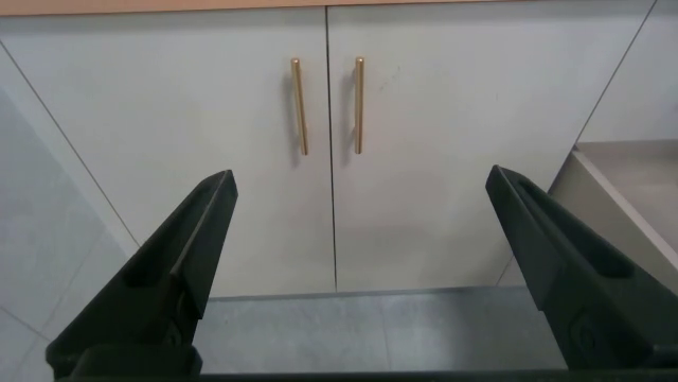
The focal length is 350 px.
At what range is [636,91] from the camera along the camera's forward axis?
49.3 cm

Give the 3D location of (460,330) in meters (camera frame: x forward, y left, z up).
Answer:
(0.853, -0.312, -0.335)

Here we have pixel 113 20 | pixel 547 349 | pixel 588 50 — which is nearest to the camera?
pixel 113 20

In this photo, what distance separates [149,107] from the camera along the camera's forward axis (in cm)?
46.2

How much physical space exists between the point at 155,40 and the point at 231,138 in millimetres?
155

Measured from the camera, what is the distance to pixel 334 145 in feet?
1.72

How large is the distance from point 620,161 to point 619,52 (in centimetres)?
23.4

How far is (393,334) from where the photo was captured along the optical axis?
2.785ft

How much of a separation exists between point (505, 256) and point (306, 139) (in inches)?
21.71

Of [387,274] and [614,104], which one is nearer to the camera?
[614,104]

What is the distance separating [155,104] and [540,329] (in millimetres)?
968

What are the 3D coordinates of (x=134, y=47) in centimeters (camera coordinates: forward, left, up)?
(40.4, 24.1, 17.8)

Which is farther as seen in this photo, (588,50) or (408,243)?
(408,243)

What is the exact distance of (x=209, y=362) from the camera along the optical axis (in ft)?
2.64

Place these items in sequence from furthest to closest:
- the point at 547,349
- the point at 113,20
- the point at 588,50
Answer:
the point at 547,349 > the point at 588,50 > the point at 113,20

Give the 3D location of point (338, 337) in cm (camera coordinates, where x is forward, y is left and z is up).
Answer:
(84.6, -0.6, -34.9)

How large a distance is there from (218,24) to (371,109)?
8.64 inches

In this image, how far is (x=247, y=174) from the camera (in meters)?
0.55

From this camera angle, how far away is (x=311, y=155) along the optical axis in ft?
1.76

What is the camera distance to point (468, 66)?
0.45m

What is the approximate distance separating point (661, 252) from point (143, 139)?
2.358 ft

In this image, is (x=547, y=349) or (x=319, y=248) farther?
(x=547, y=349)

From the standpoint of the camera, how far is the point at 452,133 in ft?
1.71
